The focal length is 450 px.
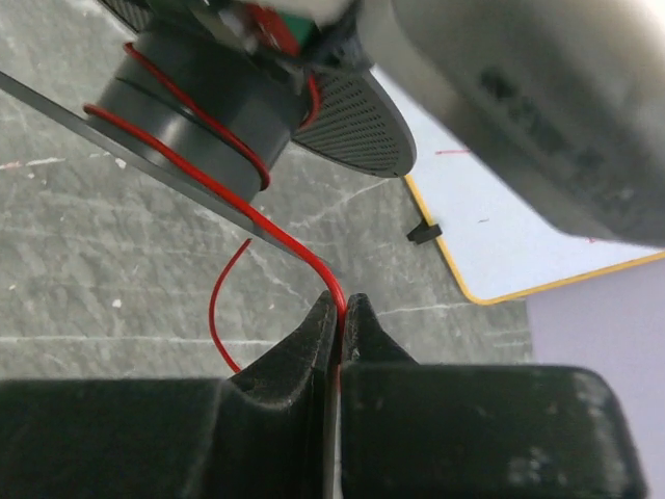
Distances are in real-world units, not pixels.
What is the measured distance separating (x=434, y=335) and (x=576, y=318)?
19.8 cm

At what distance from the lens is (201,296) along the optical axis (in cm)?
40.3

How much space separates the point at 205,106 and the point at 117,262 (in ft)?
0.759

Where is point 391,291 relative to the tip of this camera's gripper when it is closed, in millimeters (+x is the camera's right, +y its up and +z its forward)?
(61, -29, 354)

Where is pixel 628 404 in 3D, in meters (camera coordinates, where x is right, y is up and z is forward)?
(0.369, -0.194, 0.534)

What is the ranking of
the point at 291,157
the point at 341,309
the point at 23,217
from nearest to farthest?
the point at 341,309, the point at 23,217, the point at 291,157

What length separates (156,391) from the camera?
0.034 metres

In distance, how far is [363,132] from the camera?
207 millimetres

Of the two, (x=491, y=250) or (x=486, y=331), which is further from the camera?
(x=486, y=331)

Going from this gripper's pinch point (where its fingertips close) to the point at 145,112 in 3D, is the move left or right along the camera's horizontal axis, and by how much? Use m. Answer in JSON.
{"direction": "left", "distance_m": 0.079}

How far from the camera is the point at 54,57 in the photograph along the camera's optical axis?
1.144 ft

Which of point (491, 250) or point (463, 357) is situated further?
point (463, 357)

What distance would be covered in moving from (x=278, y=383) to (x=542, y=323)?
621 mm

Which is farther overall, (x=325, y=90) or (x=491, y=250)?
(x=491, y=250)

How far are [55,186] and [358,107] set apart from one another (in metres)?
0.276

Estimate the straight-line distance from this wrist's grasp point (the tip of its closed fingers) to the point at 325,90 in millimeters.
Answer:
93

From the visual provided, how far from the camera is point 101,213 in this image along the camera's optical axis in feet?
1.200

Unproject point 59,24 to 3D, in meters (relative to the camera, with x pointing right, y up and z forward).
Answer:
(-0.204, 0.169, 0.350)

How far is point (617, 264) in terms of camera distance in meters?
0.449

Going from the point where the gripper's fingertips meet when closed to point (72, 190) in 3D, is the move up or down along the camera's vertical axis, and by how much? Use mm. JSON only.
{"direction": "up", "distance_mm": 63}

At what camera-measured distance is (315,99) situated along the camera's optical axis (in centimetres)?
20.0

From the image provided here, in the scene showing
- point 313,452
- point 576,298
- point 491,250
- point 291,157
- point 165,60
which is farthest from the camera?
point 576,298

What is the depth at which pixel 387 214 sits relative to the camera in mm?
498

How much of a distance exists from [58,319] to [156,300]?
0.069m

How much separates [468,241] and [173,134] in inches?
14.93

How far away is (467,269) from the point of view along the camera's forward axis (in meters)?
0.511

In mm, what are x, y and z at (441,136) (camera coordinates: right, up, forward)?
(110, 114, 448)
